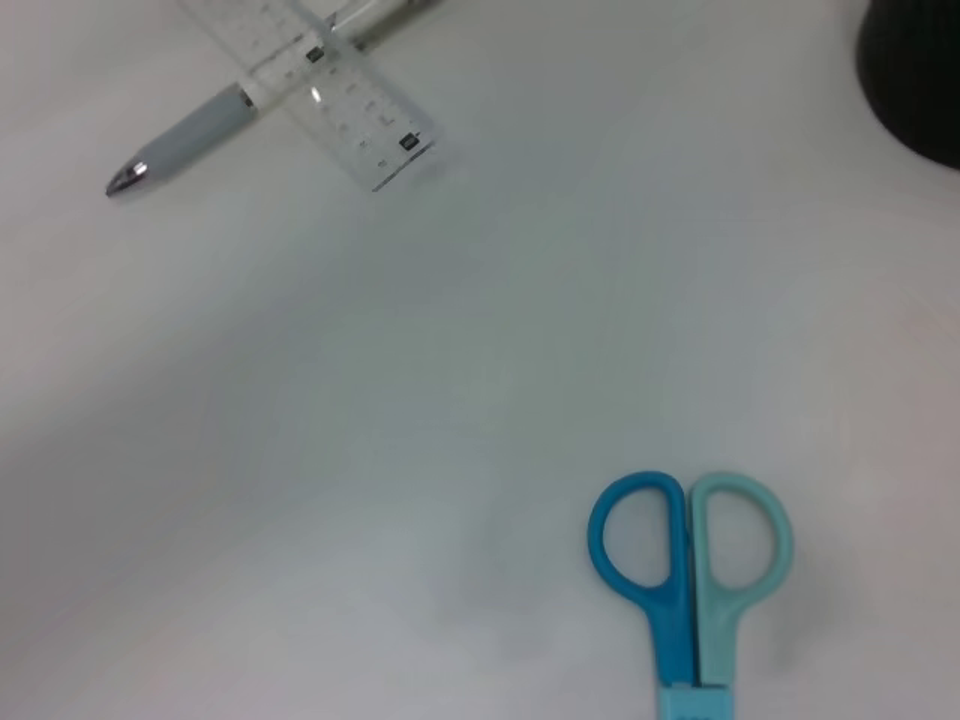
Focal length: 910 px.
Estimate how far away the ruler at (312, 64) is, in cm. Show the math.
Actual size ≈ 3.0 cm
Endpoints: (276, 103), (340, 36)
Size in the image = √((340 - 276)² + (103 - 36)²) = 93 px
Distance = focal length × actual size / size in the image = 910 × 3.0 / 93 = 29.4 cm
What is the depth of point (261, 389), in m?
0.273
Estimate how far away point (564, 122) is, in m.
0.287
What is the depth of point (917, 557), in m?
0.237
